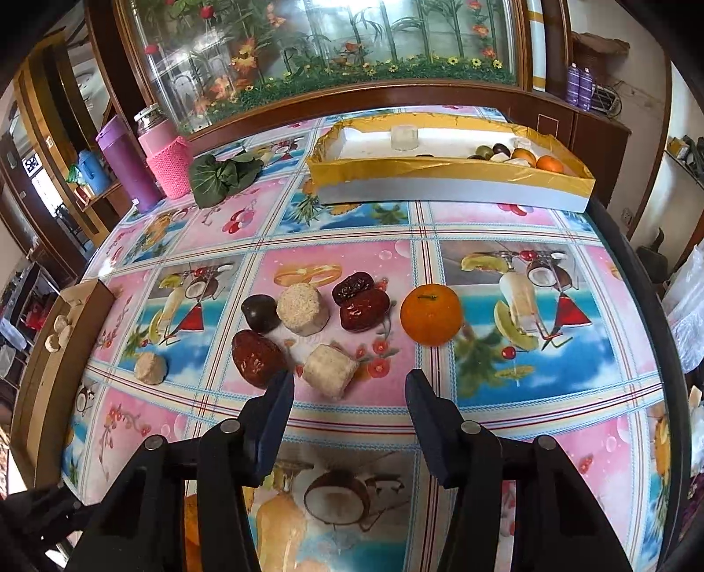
Q1. A vertical line sweeps across the photo from left to right. Which does it reach last, the lone orange @ column 431, row 313 or the round pale cake?
A1. the lone orange

Q2. If the dark plum-like fruit @ column 260, row 313 were moved to the other side of the lone orange @ column 431, row 313, which way would it travel in the picture, right or left?
A2. right

Q3. Suppose the pale cake-like block @ column 328, row 371 leans over sideways onto the pink knit-sleeved jar. Which side of the pale cake-like block @ column 328, row 371 should be propped, left or right, camera's view?
A3. left

Q4. To tow the pink knit-sleeved jar toward the nearer side edge of the picture, do you pull it right?
A4. no

